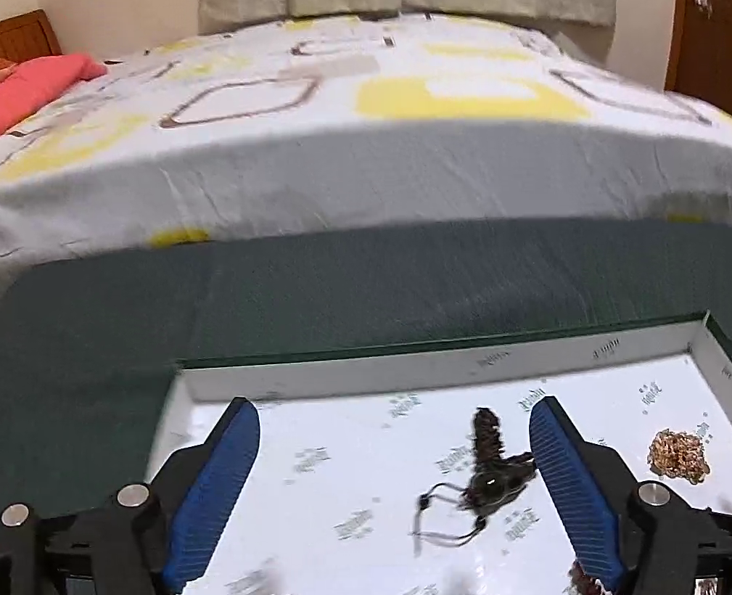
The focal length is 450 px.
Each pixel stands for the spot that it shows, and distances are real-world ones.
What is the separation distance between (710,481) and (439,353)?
17.2 centimetres

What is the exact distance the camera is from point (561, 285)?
0.330 m

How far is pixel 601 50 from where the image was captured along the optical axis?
1.519m

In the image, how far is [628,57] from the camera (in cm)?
153.0

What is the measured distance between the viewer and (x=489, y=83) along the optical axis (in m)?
0.525

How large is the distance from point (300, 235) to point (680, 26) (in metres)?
2.121

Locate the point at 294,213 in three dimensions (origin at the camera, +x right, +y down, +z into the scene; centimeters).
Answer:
(-7.0, -8.2, 43.0)

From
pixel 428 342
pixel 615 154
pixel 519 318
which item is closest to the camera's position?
pixel 428 342

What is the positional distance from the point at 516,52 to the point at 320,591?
3.101ft

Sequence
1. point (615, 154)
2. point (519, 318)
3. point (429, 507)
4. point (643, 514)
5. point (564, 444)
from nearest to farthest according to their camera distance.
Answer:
point (643, 514), point (564, 444), point (429, 507), point (519, 318), point (615, 154)

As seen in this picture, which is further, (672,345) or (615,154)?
(615,154)

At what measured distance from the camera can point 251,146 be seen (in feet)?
1.357

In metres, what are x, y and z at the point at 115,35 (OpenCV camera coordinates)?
(-1.118, -1.127, 1.486)

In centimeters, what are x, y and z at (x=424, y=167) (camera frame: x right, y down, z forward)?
(5.4, -12.3, 41.0)

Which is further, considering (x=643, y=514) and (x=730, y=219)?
(x=730, y=219)

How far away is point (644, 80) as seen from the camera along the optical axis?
1590mm

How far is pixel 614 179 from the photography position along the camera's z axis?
0.401 m

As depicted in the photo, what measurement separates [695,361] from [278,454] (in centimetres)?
26.3

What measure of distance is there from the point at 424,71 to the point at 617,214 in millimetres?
356

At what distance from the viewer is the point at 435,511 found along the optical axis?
0.190 m

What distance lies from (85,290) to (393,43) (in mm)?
808

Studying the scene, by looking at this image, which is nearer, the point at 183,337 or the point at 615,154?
the point at 183,337

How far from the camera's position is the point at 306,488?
204 millimetres
